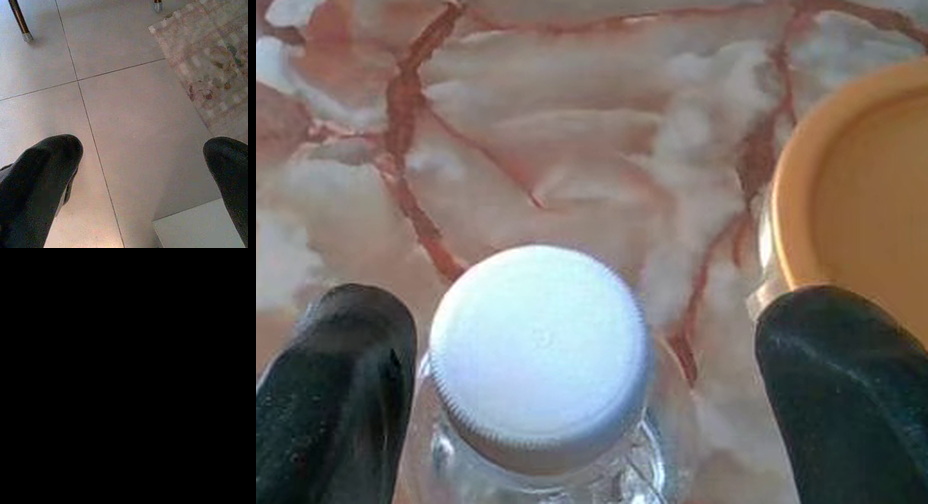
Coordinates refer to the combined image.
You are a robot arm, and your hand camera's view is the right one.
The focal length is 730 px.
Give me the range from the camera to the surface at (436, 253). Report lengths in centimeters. ~25.7 cm
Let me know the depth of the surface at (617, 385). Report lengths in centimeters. ~9.0 cm
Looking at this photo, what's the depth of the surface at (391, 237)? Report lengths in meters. ~0.260 m
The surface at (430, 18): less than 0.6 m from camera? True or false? true
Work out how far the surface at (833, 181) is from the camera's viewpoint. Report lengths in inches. ~8.4 in
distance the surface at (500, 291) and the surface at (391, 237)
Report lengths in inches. ~6.9 in
